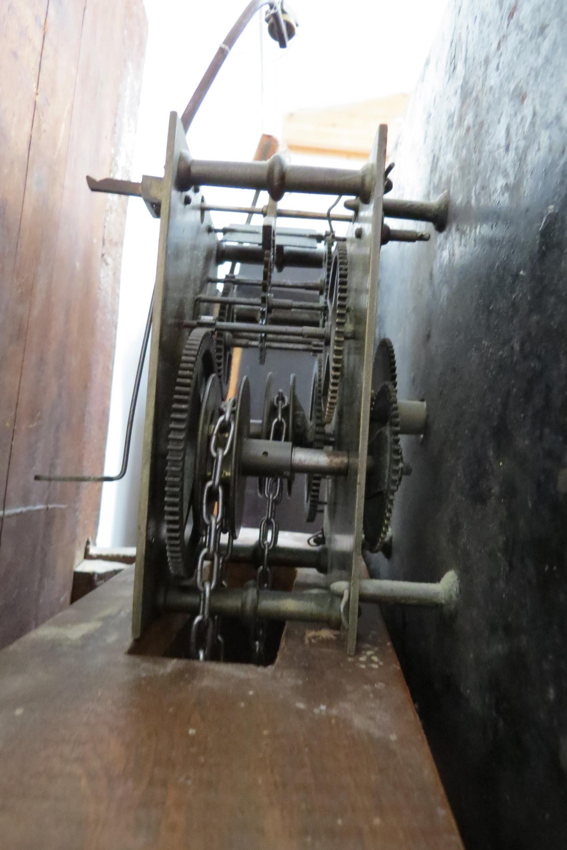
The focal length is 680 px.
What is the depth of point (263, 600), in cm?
20.6
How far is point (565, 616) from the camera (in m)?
0.152
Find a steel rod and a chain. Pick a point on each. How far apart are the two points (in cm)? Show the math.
Steel rod: at (274, 176), depth ≈ 21.6 cm
Chain: at (270, 522), depth ≈ 24.4 cm
Offset across the image ≈ 11.4 cm
Depth offset = 24.4 − 21.6 = 2.8 cm
Total distance = √(offset across the image² + depth offset²) = √(11.4² + 2.8²) = 11.7 cm
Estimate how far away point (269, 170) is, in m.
0.216
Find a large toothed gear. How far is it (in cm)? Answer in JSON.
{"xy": [186, 449], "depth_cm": 20.8}
